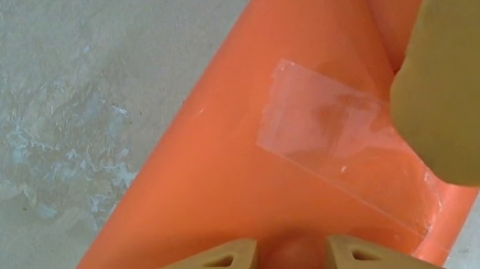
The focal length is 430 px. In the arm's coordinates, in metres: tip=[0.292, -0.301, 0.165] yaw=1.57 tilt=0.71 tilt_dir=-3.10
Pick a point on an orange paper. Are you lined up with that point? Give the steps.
Orange paper: pixel (283, 153)
Where the gripper would land if lowered straight down: (291, 254)
Offset right in the picture ≈ -0.002 m
Offset up in the picture ≈ 0.022 m
Picture right, in the arm's axes = (cos(yaw), sin(yaw)) = (cos(1.57), sin(1.57)) = (0.001, 1.000)
Picture up, in the arm's axes = (-sin(yaw), cos(yaw)) = (-1.000, 0.001)
Move = offset right × picture right + offset up × picture up = -0.002 × (0.001, 1.000) + 0.022 × (-1.000, 0.001) = (-0.022, -0.002) m
Goal = tip + move = (0.292, -0.301) + (-0.022, -0.002) = (0.270, -0.303) m
Length of the move = √((-0.022)² + (-0.002)²) = 0.022 m
Lined up (within 0.02 m)? 0.022 ≥ 0.02, so no
